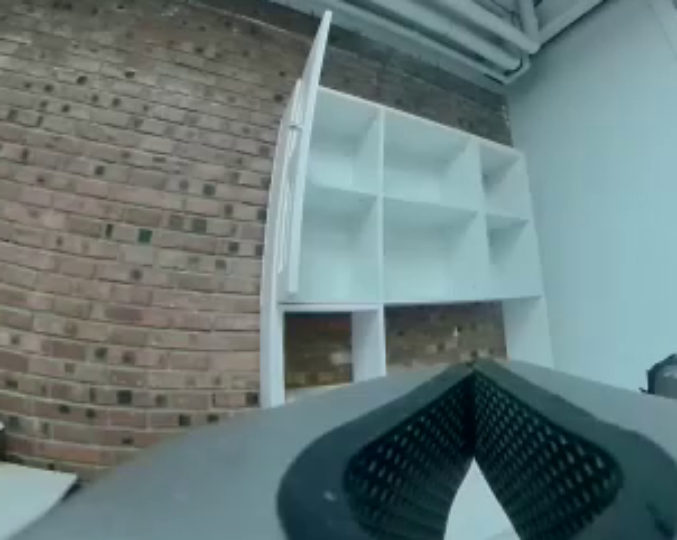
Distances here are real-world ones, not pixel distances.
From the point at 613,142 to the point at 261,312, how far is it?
1583 mm

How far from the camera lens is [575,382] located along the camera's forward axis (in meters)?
0.082

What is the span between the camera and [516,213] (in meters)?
1.212

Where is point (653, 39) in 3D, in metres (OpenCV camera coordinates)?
(1.311, -1.000, 0.804)

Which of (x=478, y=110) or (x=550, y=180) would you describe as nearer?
(x=550, y=180)

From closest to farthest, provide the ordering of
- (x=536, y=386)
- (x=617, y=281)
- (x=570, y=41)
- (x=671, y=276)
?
(x=536, y=386)
(x=671, y=276)
(x=617, y=281)
(x=570, y=41)

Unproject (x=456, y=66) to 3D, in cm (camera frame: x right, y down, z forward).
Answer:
(60.2, -116.1, 161.8)

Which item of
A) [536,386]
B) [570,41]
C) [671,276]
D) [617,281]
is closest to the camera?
[536,386]

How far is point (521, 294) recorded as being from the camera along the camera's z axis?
116.5 cm

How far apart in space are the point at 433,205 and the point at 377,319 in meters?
0.425

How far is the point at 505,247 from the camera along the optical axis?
4.362 feet

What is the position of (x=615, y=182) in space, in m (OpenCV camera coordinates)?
(1.166, -0.341, 1.084)

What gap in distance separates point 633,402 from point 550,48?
211.9cm

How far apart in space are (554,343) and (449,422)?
1.689 meters

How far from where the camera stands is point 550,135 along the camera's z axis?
55.64 inches

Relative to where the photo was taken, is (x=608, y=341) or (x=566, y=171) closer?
(x=608, y=341)

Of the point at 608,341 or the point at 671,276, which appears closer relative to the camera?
the point at 671,276

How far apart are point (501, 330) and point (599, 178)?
0.873m

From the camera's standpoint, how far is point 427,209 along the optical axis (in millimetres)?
1141

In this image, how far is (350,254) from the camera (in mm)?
1226

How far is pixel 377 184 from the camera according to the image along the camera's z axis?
1.040m

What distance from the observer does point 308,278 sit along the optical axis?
1171 millimetres

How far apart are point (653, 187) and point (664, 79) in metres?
0.503
